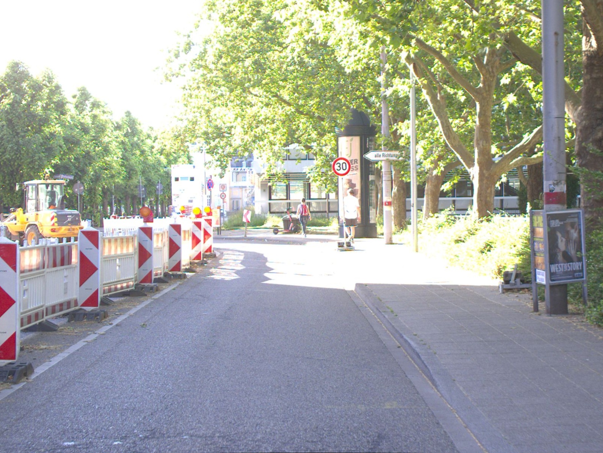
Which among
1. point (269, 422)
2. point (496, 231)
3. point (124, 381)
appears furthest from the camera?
point (496, 231)

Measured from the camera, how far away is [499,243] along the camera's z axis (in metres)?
26.0

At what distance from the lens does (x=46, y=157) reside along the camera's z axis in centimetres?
6767

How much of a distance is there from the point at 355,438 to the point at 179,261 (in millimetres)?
19047

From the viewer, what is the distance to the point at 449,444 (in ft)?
27.4

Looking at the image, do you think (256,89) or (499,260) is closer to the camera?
(499,260)

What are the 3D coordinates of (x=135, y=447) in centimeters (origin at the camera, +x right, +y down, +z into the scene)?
(-108, 142, 839)

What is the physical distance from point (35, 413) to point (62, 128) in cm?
6168

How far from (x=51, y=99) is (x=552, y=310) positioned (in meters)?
57.4

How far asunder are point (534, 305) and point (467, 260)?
11224mm

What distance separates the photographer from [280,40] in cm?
4751

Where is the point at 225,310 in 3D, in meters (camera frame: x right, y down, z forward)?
(-1.15, 1.27, 19.52)

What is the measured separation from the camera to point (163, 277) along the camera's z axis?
76.3 ft

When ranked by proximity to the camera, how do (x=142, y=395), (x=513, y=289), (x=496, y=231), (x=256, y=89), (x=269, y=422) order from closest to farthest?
(x=269, y=422), (x=142, y=395), (x=513, y=289), (x=496, y=231), (x=256, y=89)

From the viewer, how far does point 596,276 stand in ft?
51.3

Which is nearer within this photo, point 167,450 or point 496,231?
point 167,450

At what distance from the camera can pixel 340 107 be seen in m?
44.4

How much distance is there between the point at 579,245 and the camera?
611 inches

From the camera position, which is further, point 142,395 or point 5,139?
point 5,139

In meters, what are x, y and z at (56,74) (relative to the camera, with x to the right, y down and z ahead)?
(-13.36, -8.20, 70.57)

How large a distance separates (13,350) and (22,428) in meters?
2.14

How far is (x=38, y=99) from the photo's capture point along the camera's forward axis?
68.6 metres

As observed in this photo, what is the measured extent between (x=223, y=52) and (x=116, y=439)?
40880mm
